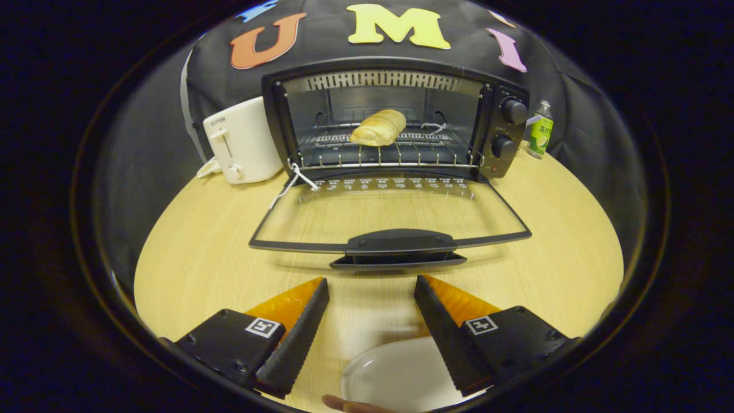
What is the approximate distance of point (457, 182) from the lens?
0.276 m

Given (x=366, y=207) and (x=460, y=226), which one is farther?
(x=366, y=207)

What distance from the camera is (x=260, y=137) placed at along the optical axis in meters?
0.221

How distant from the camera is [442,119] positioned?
0.290 metres

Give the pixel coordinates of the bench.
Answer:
[195, 252]

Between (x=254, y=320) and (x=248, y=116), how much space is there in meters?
0.275

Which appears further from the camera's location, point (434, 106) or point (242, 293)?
point (434, 106)

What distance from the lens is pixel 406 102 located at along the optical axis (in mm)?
330

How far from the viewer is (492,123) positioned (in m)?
0.166

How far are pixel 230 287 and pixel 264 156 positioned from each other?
8.48 inches

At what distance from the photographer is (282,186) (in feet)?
0.901

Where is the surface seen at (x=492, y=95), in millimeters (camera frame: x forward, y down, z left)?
(137, -158, -141)

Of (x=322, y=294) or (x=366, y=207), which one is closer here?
(x=322, y=294)

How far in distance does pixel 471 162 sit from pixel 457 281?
177mm

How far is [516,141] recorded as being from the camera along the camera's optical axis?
0.580 ft

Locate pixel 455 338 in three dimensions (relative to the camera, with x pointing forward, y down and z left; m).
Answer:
(0.064, 0.068, -0.040)

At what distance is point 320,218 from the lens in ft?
0.719

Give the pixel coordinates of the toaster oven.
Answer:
(395,120)

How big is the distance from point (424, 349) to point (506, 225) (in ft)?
0.636
